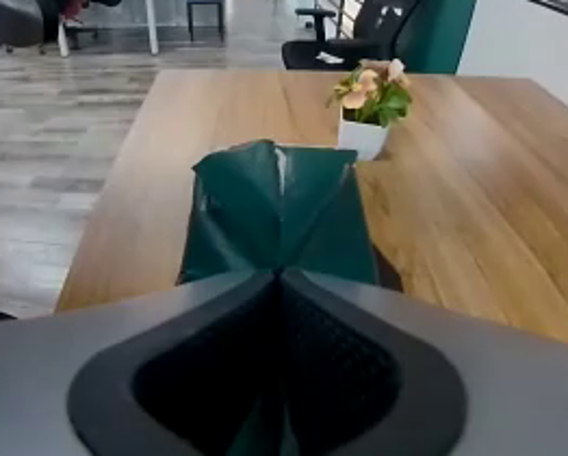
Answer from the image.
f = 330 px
(1) Which has the lower depth value, the green wrapper at (276, 211) or pixel (339, 55)?
1) the green wrapper at (276, 211)
2) pixel (339, 55)
Solution: 1
(2) Which has the lower depth value, pixel (185, 122) or pixel (1, 20)?
1) pixel (1, 20)
2) pixel (185, 122)
Solution: 1
(3) Which has the lower depth value, pixel (434, 3) or pixel (246, 235)?
1) pixel (434, 3)
2) pixel (246, 235)
Solution: 2
(4) Which has the lower depth value, pixel (235, 66) or pixel (454, 111)?
1) pixel (235, 66)
2) pixel (454, 111)
Solution: 2
